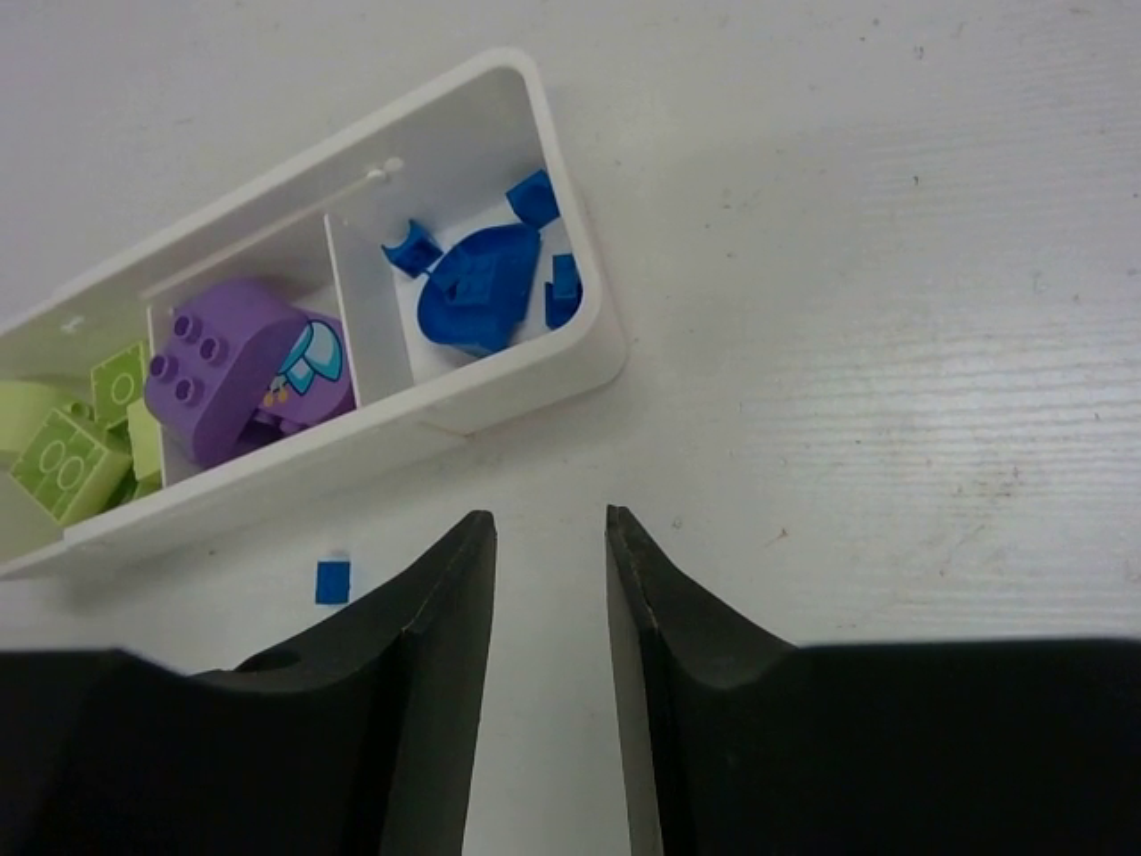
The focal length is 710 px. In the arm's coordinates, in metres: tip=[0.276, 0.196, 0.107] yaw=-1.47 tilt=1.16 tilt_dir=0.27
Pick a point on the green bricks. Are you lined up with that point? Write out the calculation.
Green bricks: pixel (72, 452)
Where the gripper would land, going straight down: (656, 553)
Offset right in the picture: about -0.211 m
Offset up in the picture: about 0.041 m
Picture right, in the arm's axes = (cos(yaw), sin(yaw)) = (cos(-1.47), sin(-1.47)) = (0.101, -0.995)
Picture up, in the arm's axes = (-sin(yaw), cos(yaw)) = (0.995, 0.101)
Move = offset right * picture right + offset up * picture up = -0.211 * (0.101, -0.995) + 0.041 * (0.995, 0.101) = (0.019, 0.214) m
New position = tip + move = (0.276, 0.196) + (0.019, 0.214) = (0.295, 0.410) m
Distance to move = sqrt(0.019^2 + 0.214^2) = 0.215 m
Lined up (within 0.02 m)? 0.215 >= 0.02, so no
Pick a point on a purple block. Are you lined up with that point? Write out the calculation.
Purple block: pixel (241, 357)
Where the gripper would land, going straight down: (656, 553)
Offset right in the picture: about -0.120 m
Offset up in the picture: about 0.063 m
Picture right, in the arm's axes = (cos(yaw), sin(yaw)) = (cos(-1.47), sin(-1.47)) = (0.101, -0.995)
Picture up, in the arm's axes = (-sin(yaw), cos(yaw)) = (0.995, 0.101)
Move = offset right * picture right + offset up * picture up = -0.120 * (0.101, -0.995) + 0.063 * (0.995, 0.101) = (0.051, 0.126) m
New position = tip + move = (0.276, 0.196) + (0.051, 0.126) = (0.327, 0.322) m
Distance to move = sqrt(0.051^2 + 0.126^2) = 0.136 m
Lined up (within 0.02 m)? 0.136 >= 0.02, so no
